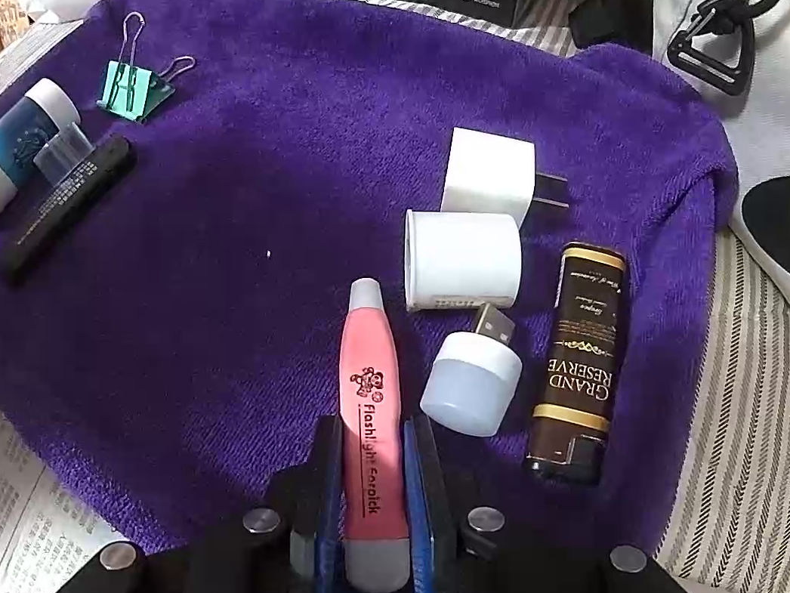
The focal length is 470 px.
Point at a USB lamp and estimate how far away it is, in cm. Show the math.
Position in the image: (473, 381)
Opposite edges: (438, 352), (515, 386)
Size in pixels = sqrt((515 - 438)^2 + (386 - 352)^2) = 84 px
Actual size: about 2.2 cm
Distance = focal length * actual size / size in pixels = 470 * 2.2 / 84 = 12.3 cm
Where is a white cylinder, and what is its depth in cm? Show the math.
Position in the image: (460, 260)
Opposite edges: (404, 261), (521, 261)
Size in pixels = 521 - 404 = 117 px
Actual size: about 3.2 cm
Distance = focal length * actual size / size in pixels = 470 * 3.2 / 117 = 12.9 cm
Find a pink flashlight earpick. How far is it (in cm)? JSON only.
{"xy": [370, 372], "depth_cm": 12.5}
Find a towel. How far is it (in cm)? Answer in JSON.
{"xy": [250, 176], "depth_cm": 17.2}
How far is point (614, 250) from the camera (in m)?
0.148
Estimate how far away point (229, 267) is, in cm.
15.5
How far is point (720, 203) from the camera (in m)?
0.141
